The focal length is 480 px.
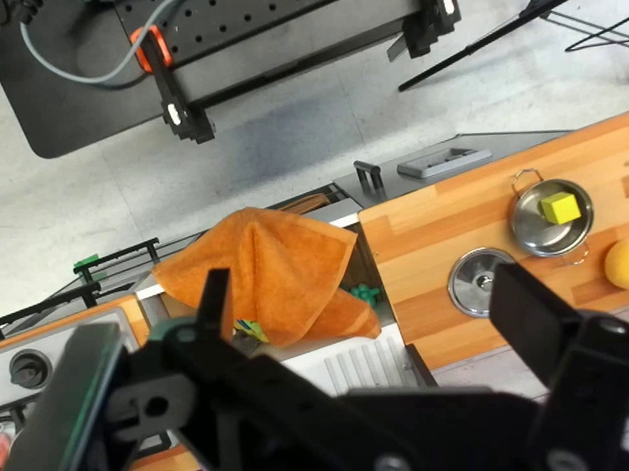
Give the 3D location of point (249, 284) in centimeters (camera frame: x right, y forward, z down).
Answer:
(-8.3, 61.2, 6.3)

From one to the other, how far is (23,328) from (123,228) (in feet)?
1.712

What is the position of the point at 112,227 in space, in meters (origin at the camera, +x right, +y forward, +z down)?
(-0.505, 1.173, -0.019)

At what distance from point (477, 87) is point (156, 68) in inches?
36.35

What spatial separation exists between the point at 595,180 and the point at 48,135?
0.653 m

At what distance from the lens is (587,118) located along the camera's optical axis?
1.198 meters

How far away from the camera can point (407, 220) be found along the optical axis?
0.638 meters

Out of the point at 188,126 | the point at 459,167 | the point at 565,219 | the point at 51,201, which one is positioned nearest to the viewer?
the point at 188,126

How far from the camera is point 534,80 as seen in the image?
1176 millimetres

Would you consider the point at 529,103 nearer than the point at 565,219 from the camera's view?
No

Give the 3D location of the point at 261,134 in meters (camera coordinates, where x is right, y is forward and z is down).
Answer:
(-0.131, 1.161, -0.246)

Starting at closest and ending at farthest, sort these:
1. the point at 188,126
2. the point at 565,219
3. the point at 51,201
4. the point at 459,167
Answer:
the point at 188,126 → the point at 565,219 → the point at 459,167 → the point at 51,201

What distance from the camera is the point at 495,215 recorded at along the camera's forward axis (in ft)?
2.108

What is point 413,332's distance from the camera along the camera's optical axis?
2.183 feet

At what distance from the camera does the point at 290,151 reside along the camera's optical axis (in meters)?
1.172

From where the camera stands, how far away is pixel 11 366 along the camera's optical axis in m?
0.628

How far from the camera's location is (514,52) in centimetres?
116.2

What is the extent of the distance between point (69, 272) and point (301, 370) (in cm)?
80.2

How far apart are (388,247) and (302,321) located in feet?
0.492

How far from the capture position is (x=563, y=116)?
3.917 ft

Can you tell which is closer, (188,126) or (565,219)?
(188,126)

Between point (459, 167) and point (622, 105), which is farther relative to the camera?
point (622, 105)

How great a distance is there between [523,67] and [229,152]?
728 mm
